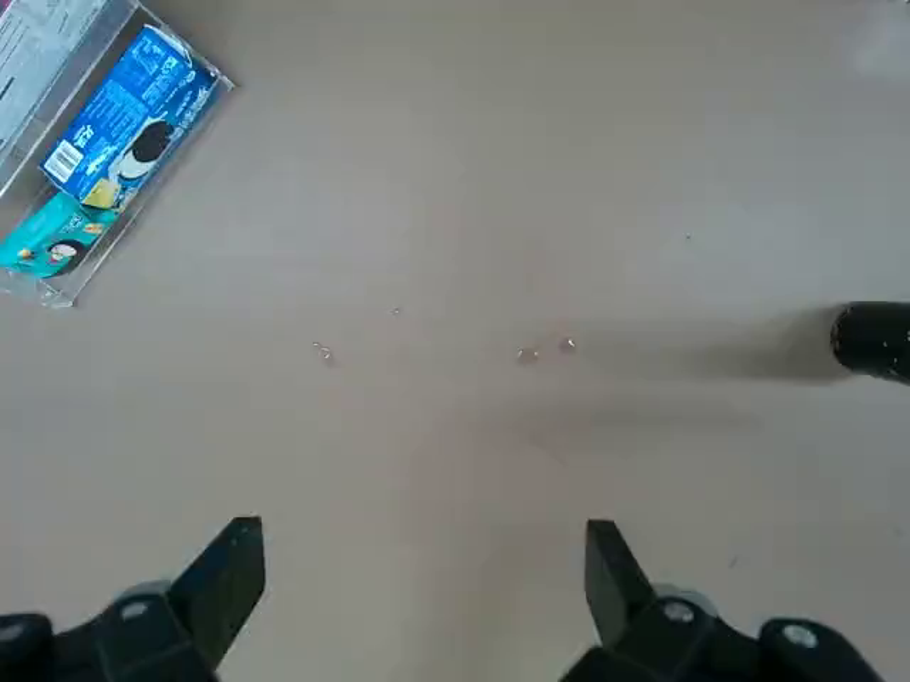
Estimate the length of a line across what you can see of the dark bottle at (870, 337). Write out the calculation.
Physical span ≈ 7.9 cm
Opposite edges: (870, 303), (870, 374)
Apparent span = 374 - 303 = 71 px
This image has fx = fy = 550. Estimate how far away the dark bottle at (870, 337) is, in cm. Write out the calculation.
Depth = focal length · physical span / apparent span = 550 · 7.9 / 71 = 61.2 cm
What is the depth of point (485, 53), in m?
0.59
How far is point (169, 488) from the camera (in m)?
0.64
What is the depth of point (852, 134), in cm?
61.4
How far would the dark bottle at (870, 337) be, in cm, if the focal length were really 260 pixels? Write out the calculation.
Depth = focal length · physical span / apparent span = 260 · 7.9 / 71 = 28.9 cm
